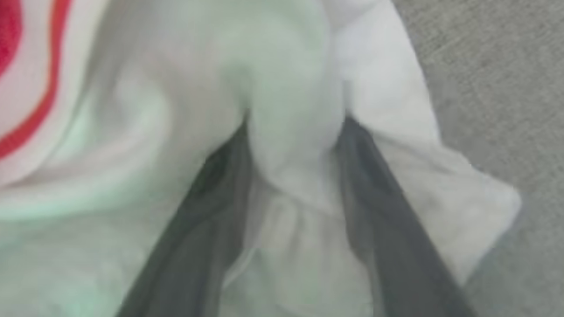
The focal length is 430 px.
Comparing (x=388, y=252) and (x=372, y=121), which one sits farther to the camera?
(x=372, y=121)

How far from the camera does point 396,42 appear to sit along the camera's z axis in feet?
0.30

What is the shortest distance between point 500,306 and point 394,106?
2.20 inches

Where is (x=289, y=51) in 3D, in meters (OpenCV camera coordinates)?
(0.001, -0.020, 0.078)

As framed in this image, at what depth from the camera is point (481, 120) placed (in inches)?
3.76

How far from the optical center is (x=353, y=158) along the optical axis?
0.09 meters

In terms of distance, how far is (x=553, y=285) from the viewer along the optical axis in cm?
10.4

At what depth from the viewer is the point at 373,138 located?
0.309ft

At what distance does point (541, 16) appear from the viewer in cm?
9.3

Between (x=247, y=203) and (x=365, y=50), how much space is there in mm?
41

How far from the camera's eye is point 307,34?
0.250 feet

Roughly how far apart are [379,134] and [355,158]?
0.044 ft

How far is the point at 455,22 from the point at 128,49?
0.228 ft

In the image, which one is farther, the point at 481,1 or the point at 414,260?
the point at 481,1

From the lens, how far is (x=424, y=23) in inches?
3.60

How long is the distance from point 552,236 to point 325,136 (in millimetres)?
63

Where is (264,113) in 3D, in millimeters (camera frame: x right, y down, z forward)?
(-4, -9, 86)

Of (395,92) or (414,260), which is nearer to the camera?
(414,260)

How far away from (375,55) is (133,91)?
0.05 m

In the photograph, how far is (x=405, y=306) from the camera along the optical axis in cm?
6.4

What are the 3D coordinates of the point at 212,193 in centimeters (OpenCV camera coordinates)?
(-1.3, 0.6, 8.0)
